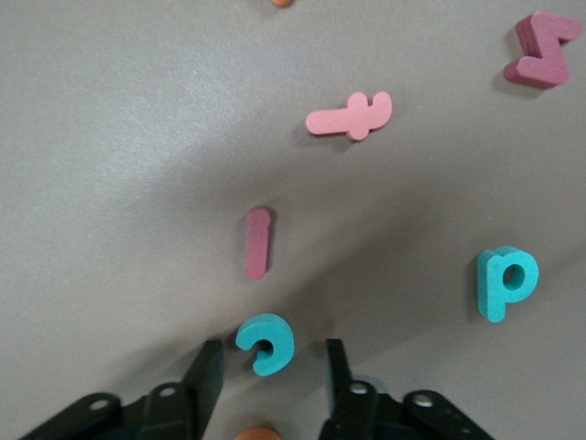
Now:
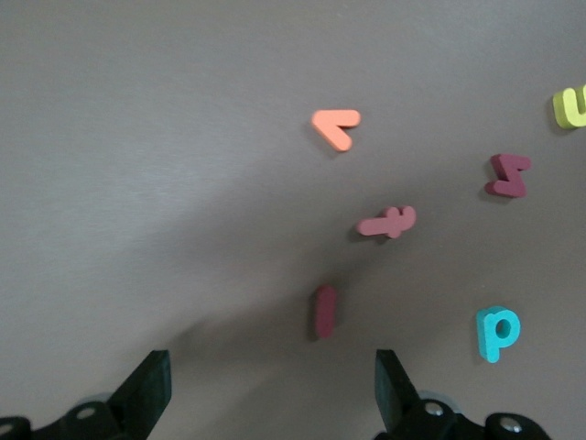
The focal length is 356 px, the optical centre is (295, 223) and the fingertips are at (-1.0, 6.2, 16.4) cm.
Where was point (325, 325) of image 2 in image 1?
[256, 262]
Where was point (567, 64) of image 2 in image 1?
out of view
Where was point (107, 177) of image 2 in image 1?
out of view
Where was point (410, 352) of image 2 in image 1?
[379, 306]
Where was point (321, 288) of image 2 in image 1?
[253, 210]
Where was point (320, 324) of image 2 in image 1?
[249, 260]
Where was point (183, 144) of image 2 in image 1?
out of view
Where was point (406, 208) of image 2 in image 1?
[378, 95]
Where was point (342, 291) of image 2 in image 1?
[285, 218]
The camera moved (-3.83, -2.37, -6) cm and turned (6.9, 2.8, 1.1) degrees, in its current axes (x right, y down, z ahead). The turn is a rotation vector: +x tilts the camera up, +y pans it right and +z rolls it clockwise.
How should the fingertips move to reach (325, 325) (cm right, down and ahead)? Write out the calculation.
Match in image 1: (256, 262)
Lens distortion: small
With the camera's turn undone = (256, 262) rotated by (-6.9, -2.8, -1.1) degrees = (238, 308)
Disparity in x = 238 − 325 = -87 px
Pixels from centre = 238 − 295 = -57 px
Depth = (focal length × move right − pixels from centre × move ahead) / disparity = (356 × (-3.83) − (-57) × (-6)) / (-87) = (-1363.48 − 342) / (-87) = -1705.48 / (-87) = 19.6 cm
Right of the camera = (x − centre x) × depth / focal length = (325 − 295) × 19.6 / 356 = 1.7 cm
Down from the camera = (y − centre y) × depth / focal length = (325 − 223) × 19.6 / 356 = 5.6 cm
Offset = (right, down, depth) − fingertips = (1.7, 5.6, 19.6) − (-1.0, 6.2, 16.4) = (2.7, -0.6, 3.2) cm
Between the fingers? no
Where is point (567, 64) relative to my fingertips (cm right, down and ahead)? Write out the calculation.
Match in image 1: out of view, so can't triangulate
Depth ≈ 21.7 cm
Right of the camera ≈ 16.7 cm
Down from the camera ≈ -9.8 cm
Offset = (right, down, depth) − fingertips = (16.7, -9.8, 21.7) − (-1.0, 6.2, 16.4) = (17.7, -16.0, 5.3) cm
Between the fingers? no
